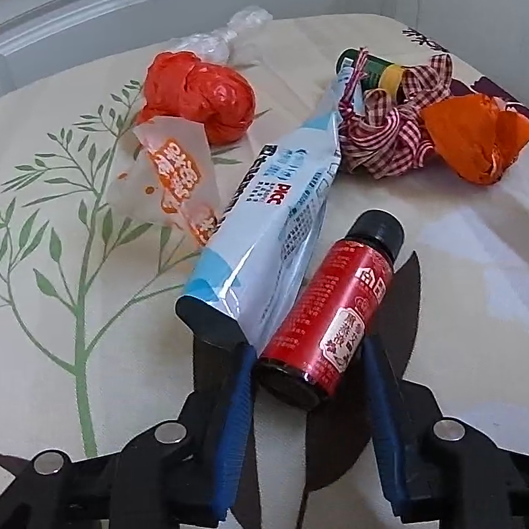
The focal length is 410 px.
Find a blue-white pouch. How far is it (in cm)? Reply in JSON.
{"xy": [268, 217], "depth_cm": 12.8}
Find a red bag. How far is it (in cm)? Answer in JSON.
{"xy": [194, 99], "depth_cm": 18.0}
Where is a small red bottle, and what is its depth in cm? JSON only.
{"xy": [336, 311], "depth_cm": 11.5}
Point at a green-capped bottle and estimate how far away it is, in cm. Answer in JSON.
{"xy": [369, 66], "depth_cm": 23.1}
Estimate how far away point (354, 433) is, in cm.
10.9
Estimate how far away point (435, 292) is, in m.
0.141
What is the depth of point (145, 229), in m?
0.170
